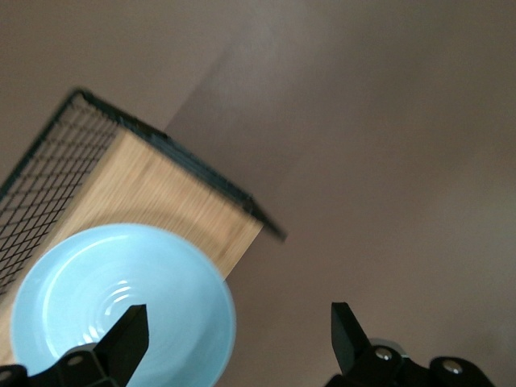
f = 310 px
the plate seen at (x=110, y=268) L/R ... left
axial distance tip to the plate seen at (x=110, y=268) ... 10 centimeters
